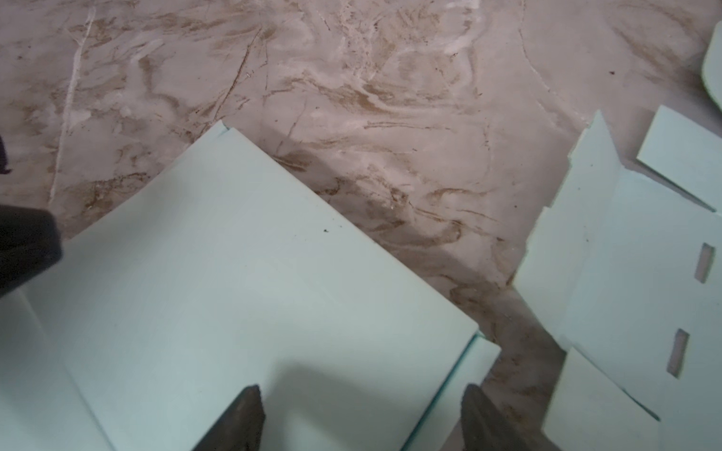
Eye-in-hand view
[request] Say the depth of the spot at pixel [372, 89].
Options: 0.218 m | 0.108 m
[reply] 0.218 m
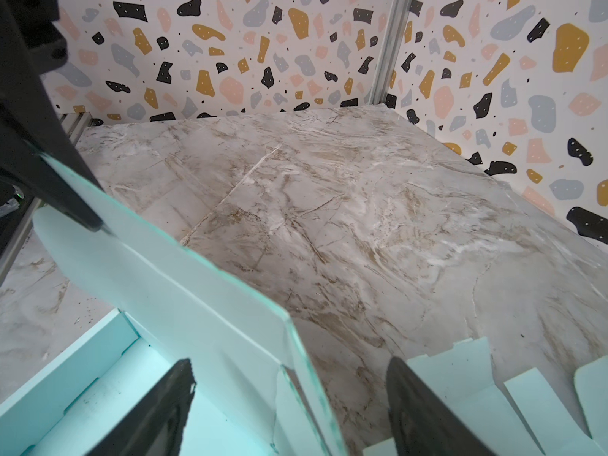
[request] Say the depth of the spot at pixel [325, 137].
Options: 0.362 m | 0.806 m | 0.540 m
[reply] 0.540 m
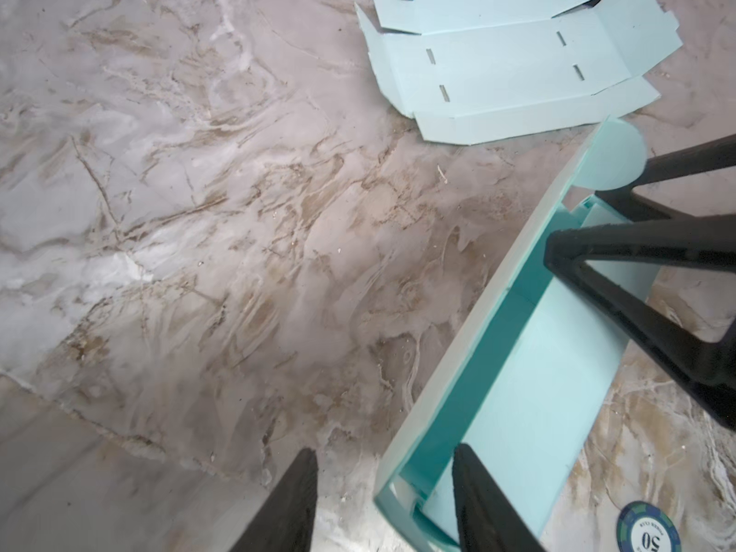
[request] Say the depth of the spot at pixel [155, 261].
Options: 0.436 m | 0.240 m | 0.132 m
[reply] 0.240 m
